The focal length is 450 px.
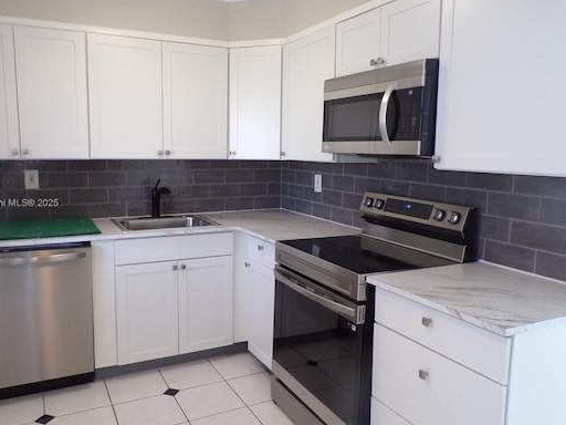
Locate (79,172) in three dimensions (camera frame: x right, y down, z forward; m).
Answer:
(-1.39, -0.27, 3.02)

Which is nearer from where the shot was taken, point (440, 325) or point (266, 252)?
point (440, 325)

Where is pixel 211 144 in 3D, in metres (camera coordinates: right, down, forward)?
(-0.51, -0.48, 3.16)

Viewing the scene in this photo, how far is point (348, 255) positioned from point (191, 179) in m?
1.64

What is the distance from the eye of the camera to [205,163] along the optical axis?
135 inches

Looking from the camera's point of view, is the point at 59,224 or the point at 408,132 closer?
the point at 408,132

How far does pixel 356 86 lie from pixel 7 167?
7.28 feet

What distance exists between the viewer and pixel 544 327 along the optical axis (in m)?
1.39

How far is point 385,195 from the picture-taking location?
2499mm

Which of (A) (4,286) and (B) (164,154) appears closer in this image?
(A) (4,286)

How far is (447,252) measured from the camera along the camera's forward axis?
82.4 inches

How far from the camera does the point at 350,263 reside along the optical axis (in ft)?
6.61

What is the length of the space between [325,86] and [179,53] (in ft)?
3.66

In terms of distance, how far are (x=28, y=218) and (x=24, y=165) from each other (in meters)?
0.35

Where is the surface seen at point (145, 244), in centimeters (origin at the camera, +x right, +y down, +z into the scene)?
(-84, 19, 273)

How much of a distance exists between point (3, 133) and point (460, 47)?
8.05 feet

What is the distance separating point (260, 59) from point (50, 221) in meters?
1.76

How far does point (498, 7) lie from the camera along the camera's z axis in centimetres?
161

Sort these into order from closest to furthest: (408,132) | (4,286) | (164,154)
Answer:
(408,132)
(4,286)
(164,154)

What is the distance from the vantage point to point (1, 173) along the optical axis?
2.80 meters

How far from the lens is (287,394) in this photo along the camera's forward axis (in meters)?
2.40

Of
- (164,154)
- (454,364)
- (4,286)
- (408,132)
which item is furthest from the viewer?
(164,154)

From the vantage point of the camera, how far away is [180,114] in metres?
3.04
